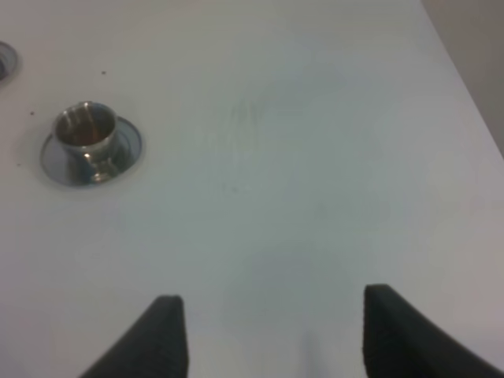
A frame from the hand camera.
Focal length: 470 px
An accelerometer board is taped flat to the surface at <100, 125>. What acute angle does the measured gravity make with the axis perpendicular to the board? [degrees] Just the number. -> 51
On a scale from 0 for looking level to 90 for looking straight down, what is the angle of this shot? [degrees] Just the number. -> 53
